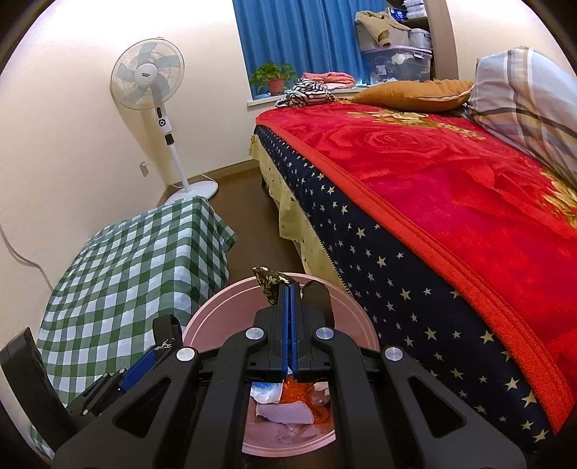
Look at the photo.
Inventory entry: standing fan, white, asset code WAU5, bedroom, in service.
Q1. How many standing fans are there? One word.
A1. One

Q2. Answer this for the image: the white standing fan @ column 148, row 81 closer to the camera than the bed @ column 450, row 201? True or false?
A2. False

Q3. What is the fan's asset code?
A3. WAU5

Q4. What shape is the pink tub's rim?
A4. Round

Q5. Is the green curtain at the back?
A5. There is a curtain at the back, but it is blue, not green.

